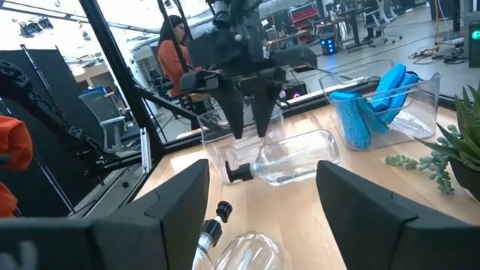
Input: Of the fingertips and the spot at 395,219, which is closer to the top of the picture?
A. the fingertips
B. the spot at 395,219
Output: A.
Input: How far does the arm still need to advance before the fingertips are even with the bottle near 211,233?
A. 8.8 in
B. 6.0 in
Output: B.
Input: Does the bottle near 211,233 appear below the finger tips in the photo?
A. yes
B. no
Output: A.
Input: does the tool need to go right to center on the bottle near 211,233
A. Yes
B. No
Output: B.
